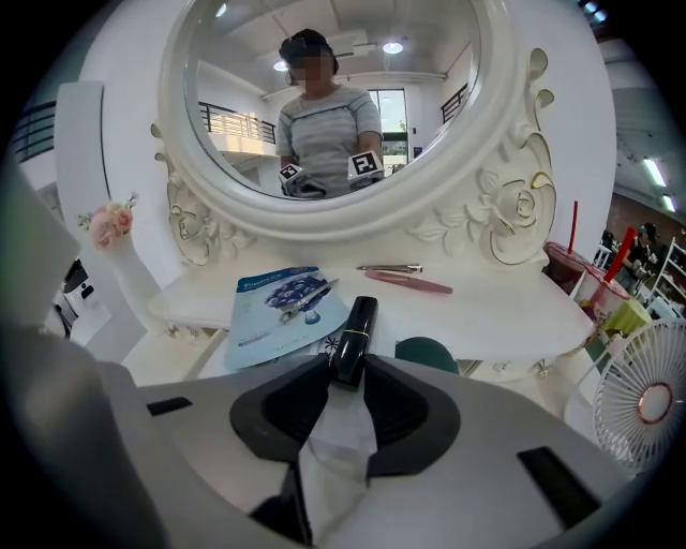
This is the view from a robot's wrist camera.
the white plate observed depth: not in the image
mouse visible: no
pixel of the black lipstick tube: [354, 332]
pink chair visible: no
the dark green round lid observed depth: 4.1 inches
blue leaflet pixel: [285, 306]
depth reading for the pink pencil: 7.2 inches
